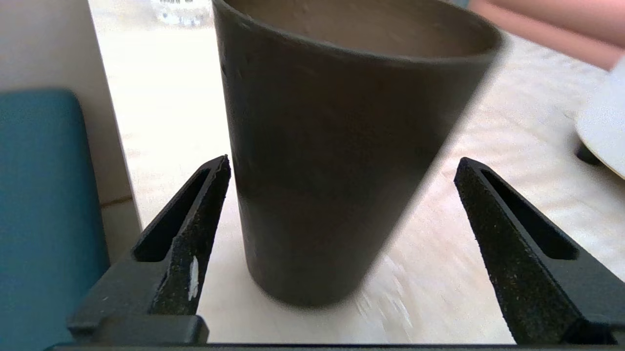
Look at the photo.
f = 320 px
Prompt: How far off is the cup @ (342,146) from whoever took this picture, in centimeters?
Response: 7.6 centimeters or so.

Prompt: The point at (229,221) vs the point at (297,139), which is nearer the lens?
Response: I'd say the point at (297,139).

Prompt: Depth reading at the point at (8,237), in centimeters?
Response: 46.5 centimeters or so.

Prompt: Checking: how far is the point at (371,136) from my camera right now, in centimeters?
Response: Its depth is about 7.3 centimeters.

Prompt: please estimate depth for the point at (373,170)
Answer in centimeters.
Response: The point at (373,170) sits about 8.2 centimeters away.

